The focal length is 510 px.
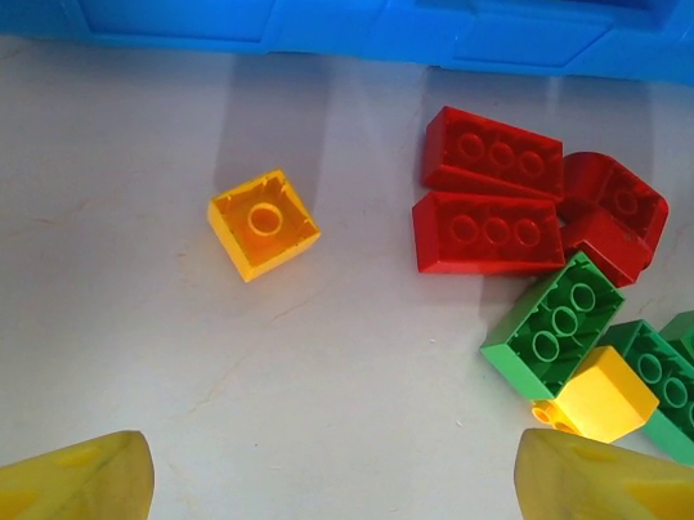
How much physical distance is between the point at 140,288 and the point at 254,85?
0.10 m

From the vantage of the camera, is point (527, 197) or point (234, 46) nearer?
point (234, 46)

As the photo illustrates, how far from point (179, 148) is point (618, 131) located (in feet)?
0.80

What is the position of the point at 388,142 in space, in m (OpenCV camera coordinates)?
(0.019, -0.056, 0.244)

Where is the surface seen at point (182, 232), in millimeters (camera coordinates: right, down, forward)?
(-66, -11, 200)

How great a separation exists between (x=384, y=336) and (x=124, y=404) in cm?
10.5

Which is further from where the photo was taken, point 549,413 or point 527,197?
point 527,197

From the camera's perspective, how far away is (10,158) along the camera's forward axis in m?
0.19

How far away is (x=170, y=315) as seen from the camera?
0.19 meters

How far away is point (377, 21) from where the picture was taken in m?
0.20

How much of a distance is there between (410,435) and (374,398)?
0.02 metres

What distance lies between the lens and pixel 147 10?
17.7 cm

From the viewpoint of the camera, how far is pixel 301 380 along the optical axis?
198 mm

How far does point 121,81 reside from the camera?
0.21 meters

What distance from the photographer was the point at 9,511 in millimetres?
70

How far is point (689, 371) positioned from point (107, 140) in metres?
0.27

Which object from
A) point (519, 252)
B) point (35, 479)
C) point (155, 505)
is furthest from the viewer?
point (519, 252)

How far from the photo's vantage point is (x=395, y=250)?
22.8 cm

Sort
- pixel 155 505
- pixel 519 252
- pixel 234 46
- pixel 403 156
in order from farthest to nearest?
pixel 403 156, pixel 519 252, pixel 234 46, pixel 155 505

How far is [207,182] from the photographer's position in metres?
0.21

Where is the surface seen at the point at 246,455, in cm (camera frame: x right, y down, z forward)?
(-3.7, 7.2, 18.4)

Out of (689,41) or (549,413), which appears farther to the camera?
(689,41)

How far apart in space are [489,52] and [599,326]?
0.13 meters
